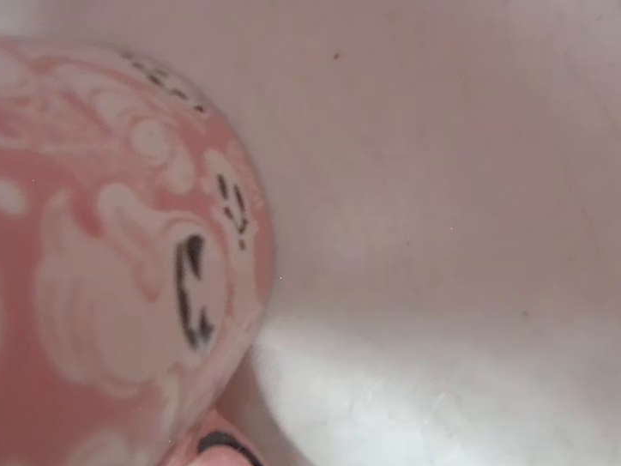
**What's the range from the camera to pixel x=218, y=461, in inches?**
5.1in

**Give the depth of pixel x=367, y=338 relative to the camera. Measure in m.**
0.137m

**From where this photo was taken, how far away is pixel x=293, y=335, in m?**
0.141m

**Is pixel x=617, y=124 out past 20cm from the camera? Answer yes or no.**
no

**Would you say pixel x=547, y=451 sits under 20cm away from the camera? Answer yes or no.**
yes

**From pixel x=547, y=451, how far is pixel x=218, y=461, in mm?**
77mm

